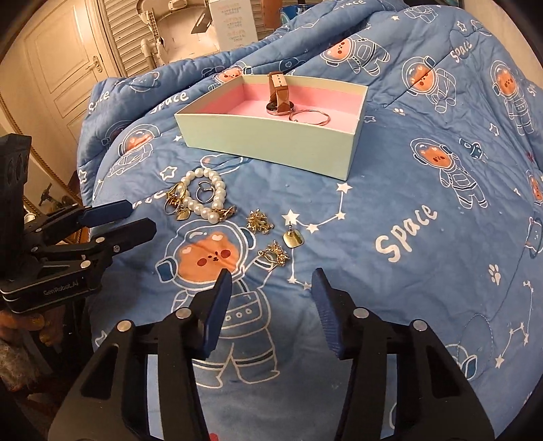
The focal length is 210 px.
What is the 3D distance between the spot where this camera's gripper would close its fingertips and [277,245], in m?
0.025

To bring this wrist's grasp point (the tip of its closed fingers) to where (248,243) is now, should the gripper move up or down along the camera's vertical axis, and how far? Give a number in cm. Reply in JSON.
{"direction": "up", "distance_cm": 1.9}

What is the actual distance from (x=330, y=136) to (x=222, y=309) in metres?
0.139

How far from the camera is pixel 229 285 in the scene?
10.8 centimetres

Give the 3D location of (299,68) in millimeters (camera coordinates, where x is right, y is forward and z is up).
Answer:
(50, 293, 264)

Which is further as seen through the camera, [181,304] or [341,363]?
[181,304]

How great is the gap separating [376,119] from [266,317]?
27.6cm

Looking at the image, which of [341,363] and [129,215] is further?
[129,215]

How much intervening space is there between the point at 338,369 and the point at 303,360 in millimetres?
21

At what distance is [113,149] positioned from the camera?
25.5cm

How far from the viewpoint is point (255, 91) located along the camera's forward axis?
291 mm

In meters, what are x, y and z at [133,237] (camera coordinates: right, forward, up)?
(-0.101, 0.128, -0.014)

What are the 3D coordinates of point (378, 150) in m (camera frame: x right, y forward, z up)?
(0.118, 0.198, 0.075)

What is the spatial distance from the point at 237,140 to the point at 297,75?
8.48 inches

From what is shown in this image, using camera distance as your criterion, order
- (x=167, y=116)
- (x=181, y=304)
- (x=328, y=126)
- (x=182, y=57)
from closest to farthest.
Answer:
1. (x=181, y=304)
2. (x=328, y=126)
3. (x=167, y=116)
4. (x=182, y=57)

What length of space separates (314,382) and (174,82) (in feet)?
1.416

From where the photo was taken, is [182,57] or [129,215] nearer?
[129,215]

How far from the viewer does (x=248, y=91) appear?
29.6 cm

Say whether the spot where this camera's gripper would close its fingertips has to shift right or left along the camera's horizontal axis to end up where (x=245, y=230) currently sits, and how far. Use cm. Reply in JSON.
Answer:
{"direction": "left", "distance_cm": 2.1}

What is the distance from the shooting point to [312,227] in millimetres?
152

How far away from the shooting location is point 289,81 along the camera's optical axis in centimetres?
25.6

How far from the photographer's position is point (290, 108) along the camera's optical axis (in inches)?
10.33

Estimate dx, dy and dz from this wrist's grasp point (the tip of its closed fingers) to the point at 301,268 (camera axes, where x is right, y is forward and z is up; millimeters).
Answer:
(19, 4, 4)

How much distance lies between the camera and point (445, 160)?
17.8cm

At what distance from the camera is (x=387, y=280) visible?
0.388ft

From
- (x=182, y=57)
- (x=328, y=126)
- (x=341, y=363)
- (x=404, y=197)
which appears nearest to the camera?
(x=341, y=363)

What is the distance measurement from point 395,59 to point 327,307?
36.5 cm
